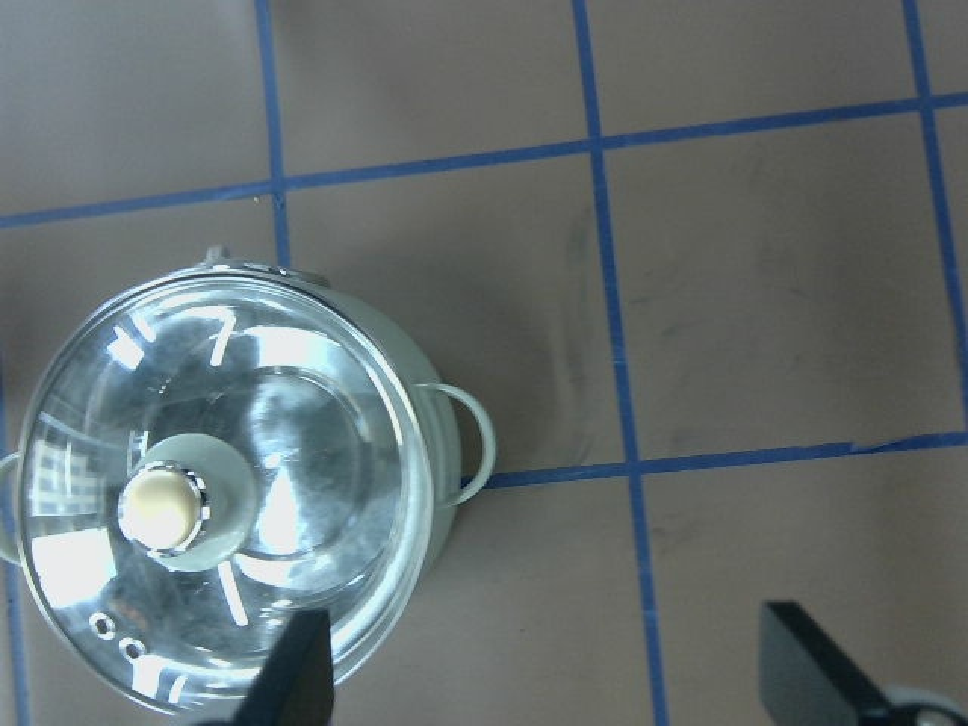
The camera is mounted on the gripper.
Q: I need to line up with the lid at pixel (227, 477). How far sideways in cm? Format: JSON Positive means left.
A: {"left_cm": 14.2}
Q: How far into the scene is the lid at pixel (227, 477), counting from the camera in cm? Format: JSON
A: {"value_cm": 34.9}
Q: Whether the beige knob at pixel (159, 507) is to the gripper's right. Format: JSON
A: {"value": false}
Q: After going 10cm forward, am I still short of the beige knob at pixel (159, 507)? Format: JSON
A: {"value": true}
